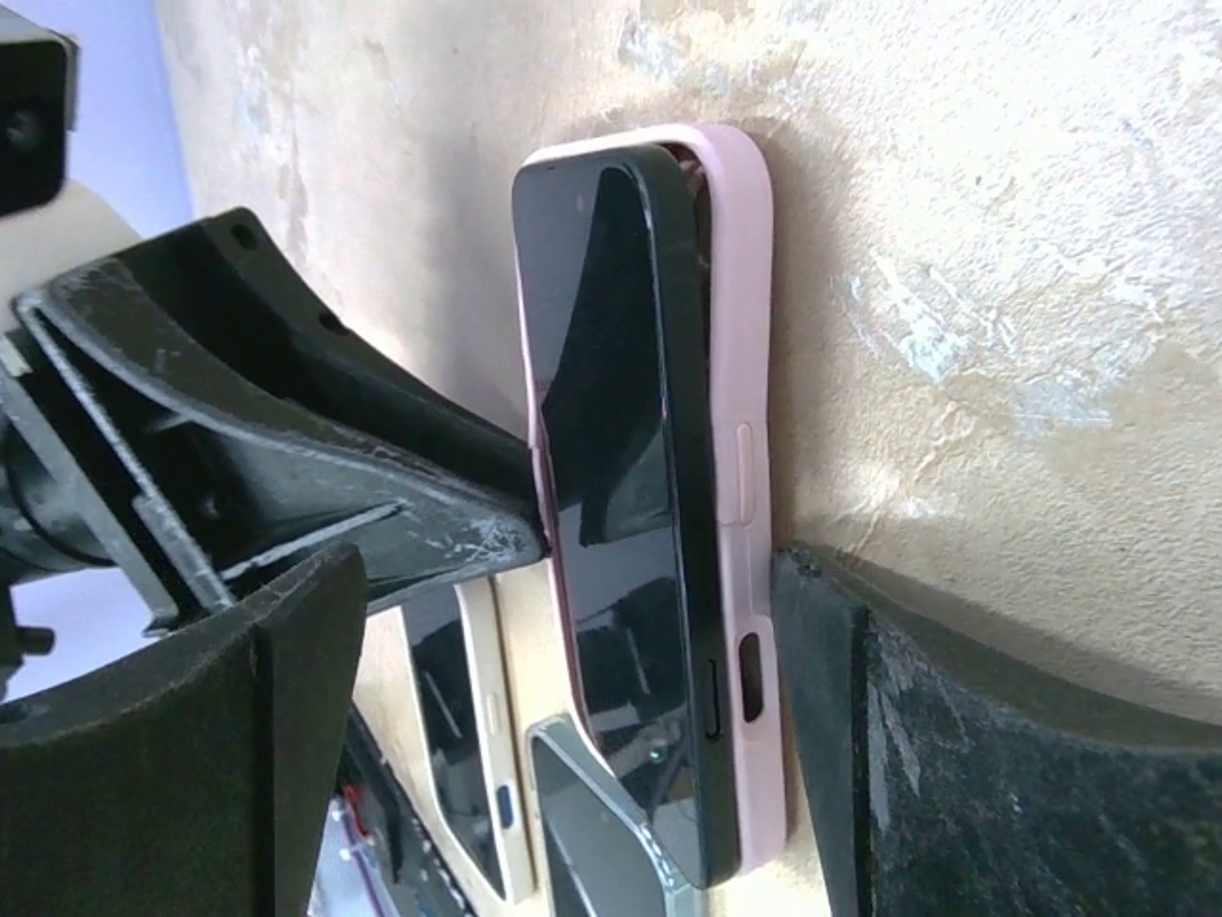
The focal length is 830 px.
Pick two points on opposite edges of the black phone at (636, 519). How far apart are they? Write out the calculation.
Actual span ≈ 13.9 cm
Edges: (597, 151), (672, 858)
Span in the image = √((672 - 597)² + (858 - 151)²) = 711 px
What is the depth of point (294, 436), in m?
0.185
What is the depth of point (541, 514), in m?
0.190
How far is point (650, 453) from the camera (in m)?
0.144
